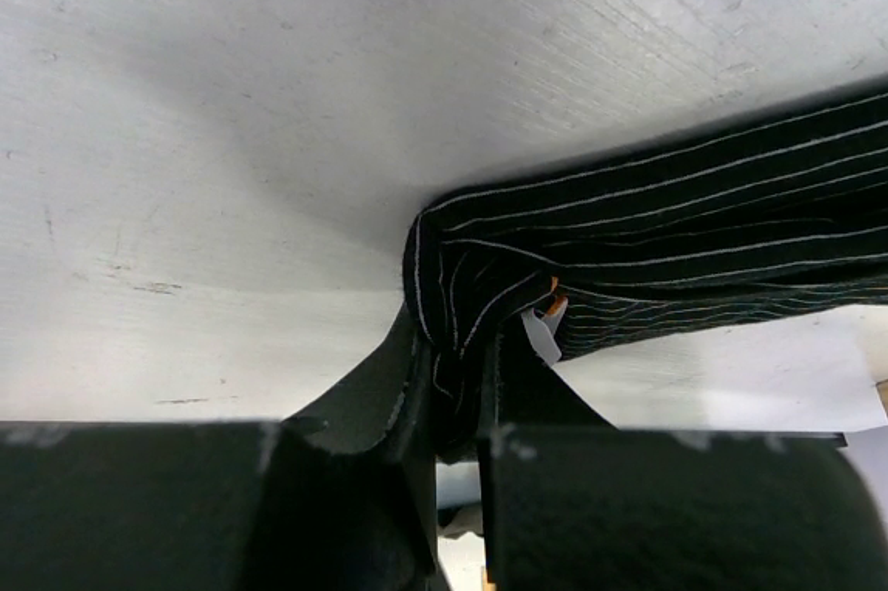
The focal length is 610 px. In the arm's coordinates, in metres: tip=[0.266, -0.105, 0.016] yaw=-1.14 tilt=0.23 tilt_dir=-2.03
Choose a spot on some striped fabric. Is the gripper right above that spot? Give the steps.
Striped fabric: at (847, 200)
Where the gripper would land: (467, 273)
Offset right in the image ≈ 0.080 m
Offset up in the image ≈ 0.033 m
Image right, in the arm's axes = (cos(yaw), sin(yaw)) = (cos(-1.14), sin(-1.14)) = (0.418, -0.909)
Image up, in the arm's axes = (-sin(yaw), cos(yaw)) = (0.909, 0.418)
Move = offset right * image right + offset up * image up = 0.080 * (0.418, -0.909) + 0.033 * (0.909, 0.418) = (0.063, -0.059) m
Target = tip + move = (0.266, -0.105) + (0.063, -0.059) = (0.329, -0.164) m
Length of the move = sqrt(0.063^2 + (-0.059)^2) = 0.086 m
Lined up (within 0.02 m)? 0.086 >= 0.02, so no
